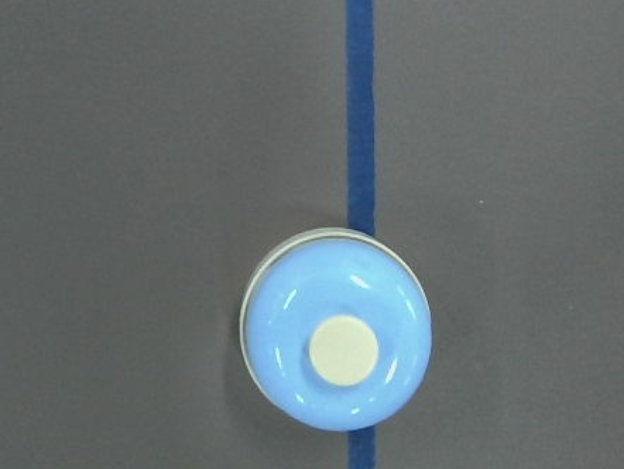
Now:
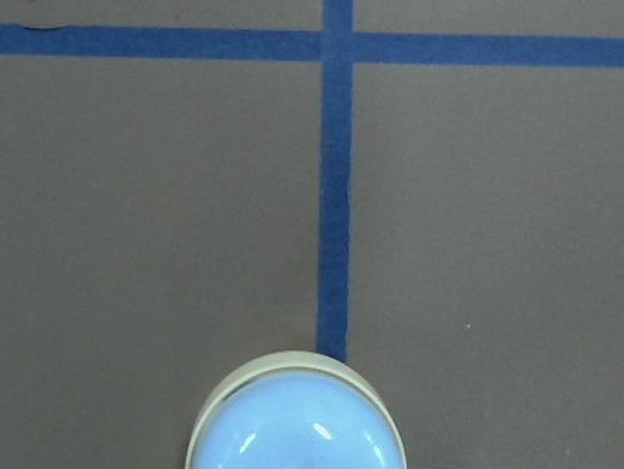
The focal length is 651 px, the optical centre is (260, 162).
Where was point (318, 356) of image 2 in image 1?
[351, 230]
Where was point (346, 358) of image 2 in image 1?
[375, 232]
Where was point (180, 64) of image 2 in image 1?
out of view
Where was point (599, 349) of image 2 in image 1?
[596, 219]
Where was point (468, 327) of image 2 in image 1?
[480, 202]
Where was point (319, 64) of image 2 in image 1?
out of view
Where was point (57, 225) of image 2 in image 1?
[117, 125]
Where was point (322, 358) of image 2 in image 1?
[354, 231]
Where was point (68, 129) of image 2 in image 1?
[123, 41]
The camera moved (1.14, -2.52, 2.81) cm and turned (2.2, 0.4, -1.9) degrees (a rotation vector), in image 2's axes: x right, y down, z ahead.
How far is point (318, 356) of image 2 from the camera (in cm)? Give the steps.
Same point in image 1: (351, 230)
Lens distortion: small
Corrected for the turn = (351, 230) rotated by (-2.2, -0.4, 1.9) degrees = (344, 258)
Parallax in y = 258 - 356 = -98 px
Pixels from centre = 258 - 162 = 96 px
Depth = (focal length * move down - pixels from centre * move ahead) / parallax = (651 * (-2.52) - 96 * 2.81) / (-98) = (-1640.52 - 269.76) / (-98) = -1910.28 / (-98) = 19.5 cm
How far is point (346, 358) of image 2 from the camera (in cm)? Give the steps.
Same point in image 1: (375, 232)
Lens distortion: small
Corrected for the turn = (375, 232) rotated by (-2.2, -0.4, 1.9) degrees = (368, 261)
Parallax in y = 261 - 358 = -97 px
Pixels from centre = 261 - 162 = 99 px
Depth = (focal length * move down - pixels from centre * move ahead) / parallax = (651 * (-2.52) - 99 * 2.81) / (-97) = (-1640.52 - 278.19) / (-97) = -1918.71 / (-97) = 19.8 cm
